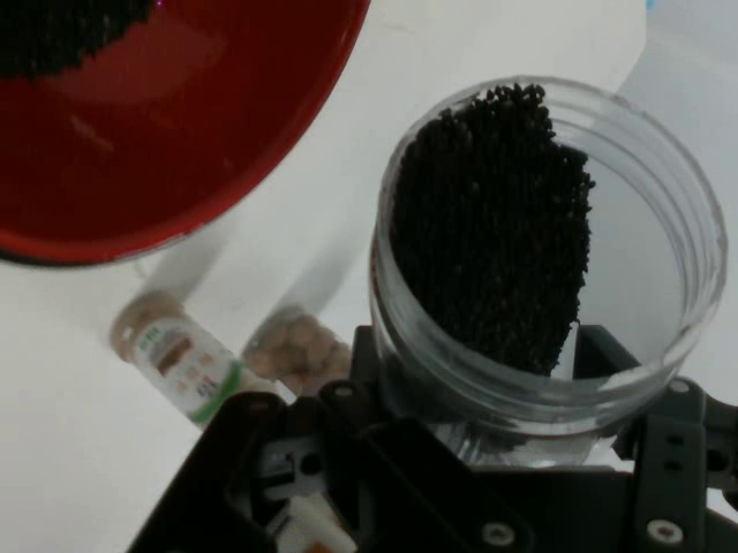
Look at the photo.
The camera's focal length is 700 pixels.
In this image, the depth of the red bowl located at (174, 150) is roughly 9 inches.
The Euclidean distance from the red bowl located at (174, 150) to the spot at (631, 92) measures 38 inches.
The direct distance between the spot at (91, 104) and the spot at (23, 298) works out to 4 inches.
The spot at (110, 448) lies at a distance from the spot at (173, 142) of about 9 inches.
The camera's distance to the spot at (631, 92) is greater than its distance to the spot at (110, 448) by 26 inches.
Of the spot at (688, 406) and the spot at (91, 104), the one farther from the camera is the spot at (91, 104).
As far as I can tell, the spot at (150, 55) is 9 inches from the camera.
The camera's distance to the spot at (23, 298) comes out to 11 inches.
